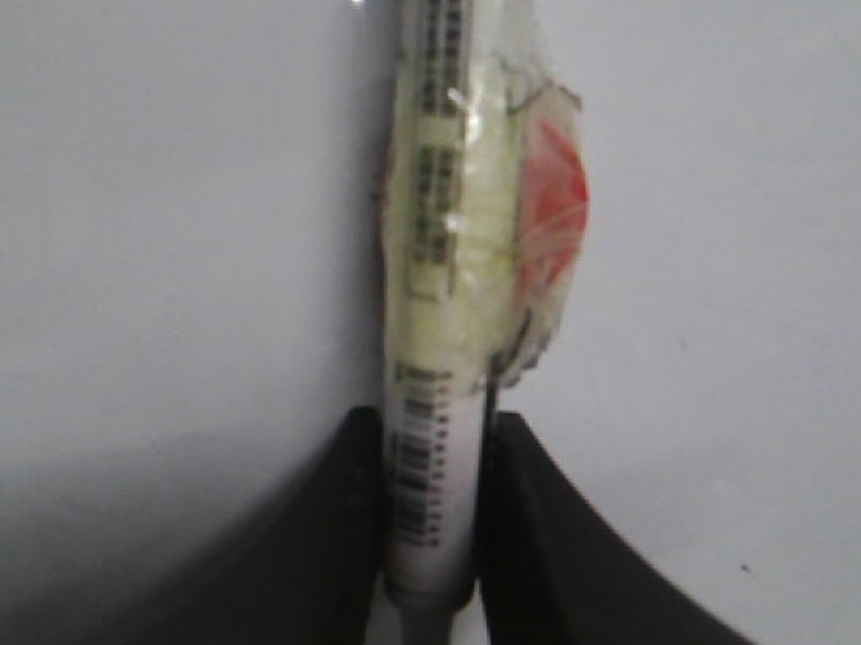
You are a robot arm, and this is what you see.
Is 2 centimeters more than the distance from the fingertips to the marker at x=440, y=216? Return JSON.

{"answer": false}

